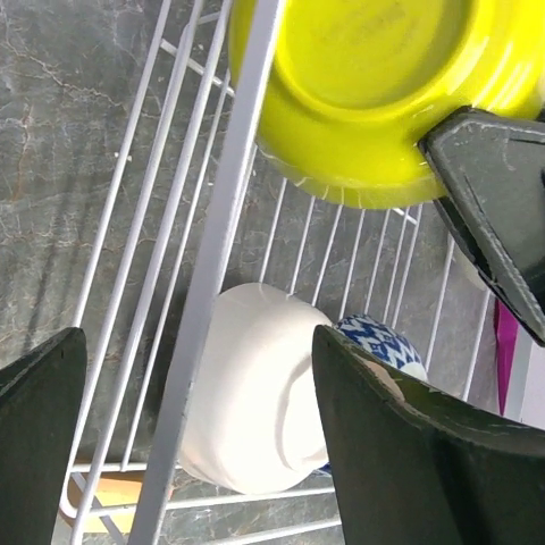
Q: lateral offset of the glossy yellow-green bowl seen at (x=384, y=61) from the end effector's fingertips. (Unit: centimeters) Right 5.6 cm.
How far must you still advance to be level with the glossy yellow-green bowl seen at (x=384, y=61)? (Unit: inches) 2.3 in.
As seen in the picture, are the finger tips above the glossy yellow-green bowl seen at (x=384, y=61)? No.
